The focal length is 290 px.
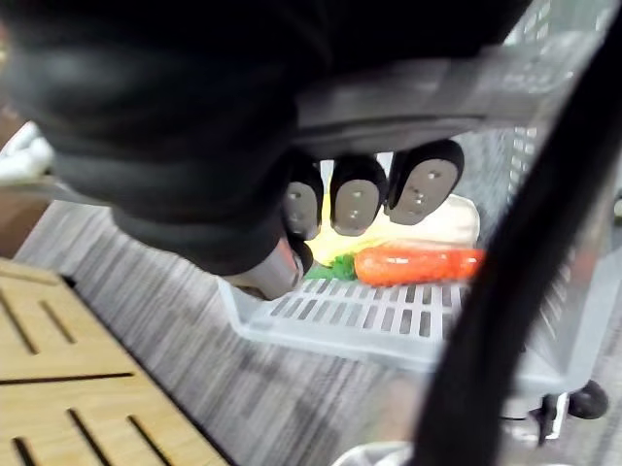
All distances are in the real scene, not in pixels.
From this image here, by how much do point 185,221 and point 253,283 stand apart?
0.036m

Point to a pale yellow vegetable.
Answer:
(457, 221)

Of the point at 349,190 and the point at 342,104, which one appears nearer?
the point at 342,104

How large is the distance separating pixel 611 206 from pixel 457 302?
14.4cm

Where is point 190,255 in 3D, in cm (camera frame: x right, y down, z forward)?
(-2.9, 0.3, 7.4)

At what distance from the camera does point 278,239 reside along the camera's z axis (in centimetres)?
8.6

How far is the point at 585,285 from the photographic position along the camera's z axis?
16.4cm

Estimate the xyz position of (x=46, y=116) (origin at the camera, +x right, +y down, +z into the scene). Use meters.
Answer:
(-0.041, -0.021, 0.047)

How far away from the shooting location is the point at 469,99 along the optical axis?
65 mm

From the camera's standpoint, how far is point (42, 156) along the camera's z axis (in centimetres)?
19.4

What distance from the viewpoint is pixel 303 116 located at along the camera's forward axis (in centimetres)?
6.8

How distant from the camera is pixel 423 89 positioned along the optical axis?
65mm

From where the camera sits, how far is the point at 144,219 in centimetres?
6.5

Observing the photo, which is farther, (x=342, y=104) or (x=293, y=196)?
(x=293, y=196)

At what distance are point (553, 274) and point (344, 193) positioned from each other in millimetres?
57

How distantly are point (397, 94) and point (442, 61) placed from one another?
0.010 metres

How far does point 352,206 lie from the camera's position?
101mm
